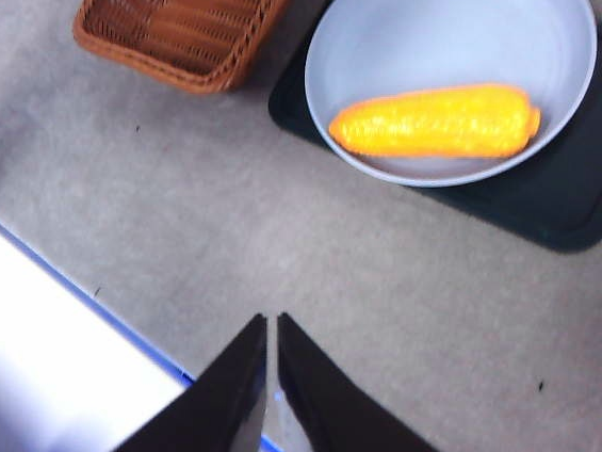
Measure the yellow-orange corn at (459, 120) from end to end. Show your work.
Real size ≈ 13.3 cm
Opposite edges: (334, 120), (539, 120)
Size in the image = 539 − 334 = 205 px
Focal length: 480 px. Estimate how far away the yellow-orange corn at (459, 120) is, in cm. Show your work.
Depth = focal length × real size / size in the image = 480 × 13.3 / 205 = 31.1 cm
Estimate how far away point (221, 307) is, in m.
0.381
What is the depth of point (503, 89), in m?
0.310
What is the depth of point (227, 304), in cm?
38.0
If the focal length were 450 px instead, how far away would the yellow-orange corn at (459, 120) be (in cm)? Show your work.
Depth = focal length × real size / size in the image = 450 × 13.3 / 205 = 29.2 cm
